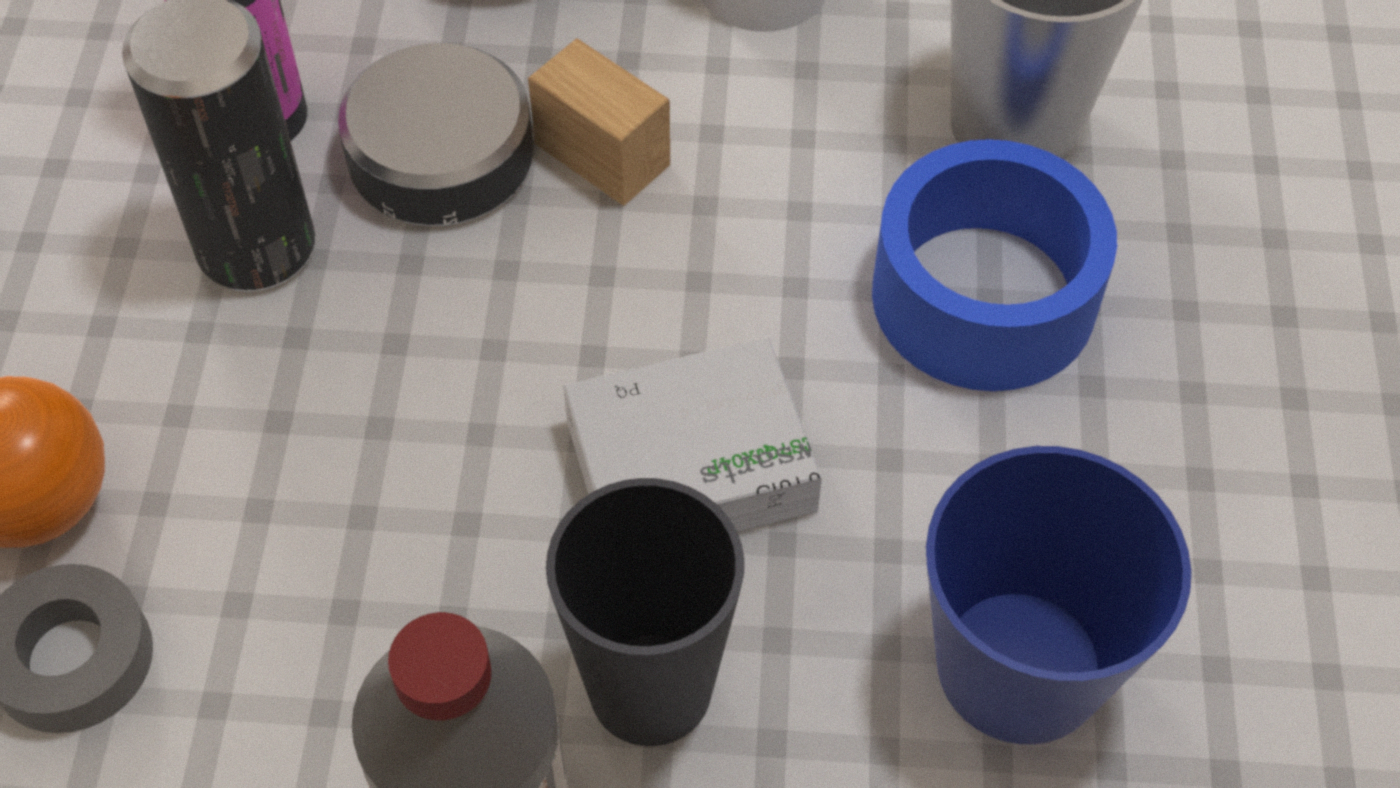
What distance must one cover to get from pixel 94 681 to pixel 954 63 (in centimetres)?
44.2

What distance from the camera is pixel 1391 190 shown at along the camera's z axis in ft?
2.806

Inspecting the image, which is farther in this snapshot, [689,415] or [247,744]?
[689,415]

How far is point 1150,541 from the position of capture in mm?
673

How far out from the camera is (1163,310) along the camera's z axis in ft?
2.685

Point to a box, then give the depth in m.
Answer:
[701, 432], 0.750 m

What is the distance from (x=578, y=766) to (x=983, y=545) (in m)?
0.173

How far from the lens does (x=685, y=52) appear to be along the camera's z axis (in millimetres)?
899

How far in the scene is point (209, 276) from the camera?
0.817 m

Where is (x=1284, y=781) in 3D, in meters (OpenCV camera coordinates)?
(0.219, 0.145, 0.702)

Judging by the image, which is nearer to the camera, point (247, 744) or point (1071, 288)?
point (247, 744)

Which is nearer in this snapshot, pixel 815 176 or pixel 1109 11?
pixel 1109 11

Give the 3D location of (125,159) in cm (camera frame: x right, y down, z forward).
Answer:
(-26.4, -10.8, 86.2)

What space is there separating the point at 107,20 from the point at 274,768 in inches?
15.82

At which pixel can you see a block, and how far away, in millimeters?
(600, 121), 815 millimeters

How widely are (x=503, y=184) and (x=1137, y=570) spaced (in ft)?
1.077

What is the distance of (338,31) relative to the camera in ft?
2.970

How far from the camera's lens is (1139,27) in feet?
2.983

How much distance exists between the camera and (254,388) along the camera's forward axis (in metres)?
0.794
